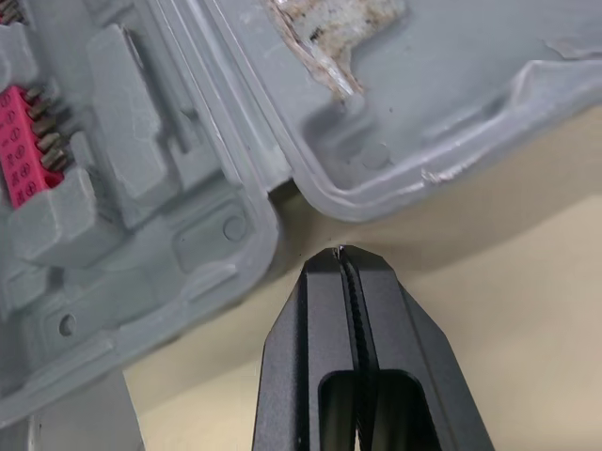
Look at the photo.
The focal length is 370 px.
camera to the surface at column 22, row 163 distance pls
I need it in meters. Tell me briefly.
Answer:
0.127 m or so.
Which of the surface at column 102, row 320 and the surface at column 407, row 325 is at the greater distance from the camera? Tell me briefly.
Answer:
The surface at column 102, row 320 lies farther out.
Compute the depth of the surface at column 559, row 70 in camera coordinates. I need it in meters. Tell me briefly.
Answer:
The camera is 0.075 m from the surface at column 559, row 70.
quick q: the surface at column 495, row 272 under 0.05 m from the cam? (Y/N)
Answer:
N.
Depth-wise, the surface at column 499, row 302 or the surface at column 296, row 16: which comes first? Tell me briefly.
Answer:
Looks like the surface at column 499, row 302.
